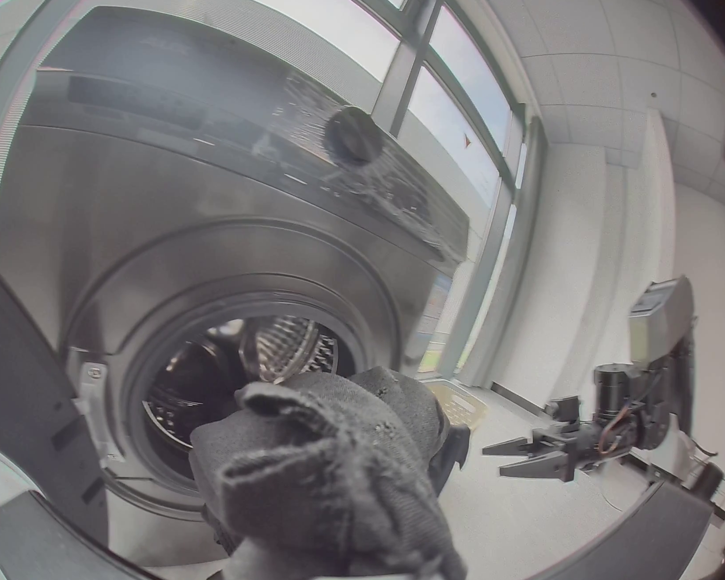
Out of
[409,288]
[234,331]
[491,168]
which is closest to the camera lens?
[409,288]

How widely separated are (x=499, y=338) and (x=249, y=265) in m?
2.37

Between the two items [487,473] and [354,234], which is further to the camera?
[487,473]

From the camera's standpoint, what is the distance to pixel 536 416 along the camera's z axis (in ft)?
5.78

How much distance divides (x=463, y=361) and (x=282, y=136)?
7.480ft

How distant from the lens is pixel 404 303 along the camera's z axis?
1.099ft

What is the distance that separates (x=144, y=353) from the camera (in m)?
0.14

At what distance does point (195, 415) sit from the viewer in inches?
12.04

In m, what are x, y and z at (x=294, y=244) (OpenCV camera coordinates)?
(-0.064, -0.044, 0.210)

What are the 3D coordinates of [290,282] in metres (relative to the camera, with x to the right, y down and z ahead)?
(-0.072, -0.008, 0.222)

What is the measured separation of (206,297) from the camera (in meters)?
0.17

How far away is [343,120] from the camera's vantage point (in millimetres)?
195

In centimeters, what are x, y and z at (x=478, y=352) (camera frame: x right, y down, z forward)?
(108.0, 55.8, 196.9)

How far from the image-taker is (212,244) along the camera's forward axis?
162 mm

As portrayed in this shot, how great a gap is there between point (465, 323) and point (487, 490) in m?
1.39

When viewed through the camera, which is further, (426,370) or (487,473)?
(426,370)

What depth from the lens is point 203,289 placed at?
168mm

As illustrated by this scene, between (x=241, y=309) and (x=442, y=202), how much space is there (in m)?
0.32

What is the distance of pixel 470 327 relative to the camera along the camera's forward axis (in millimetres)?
1944

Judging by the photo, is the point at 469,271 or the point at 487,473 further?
the point at 469,271

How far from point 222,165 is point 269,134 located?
0.05m

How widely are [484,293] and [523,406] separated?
4.001 ft

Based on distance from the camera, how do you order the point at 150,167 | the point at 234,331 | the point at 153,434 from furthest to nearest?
the point at 234,331 → the point at 153,434 → the point at 150,167
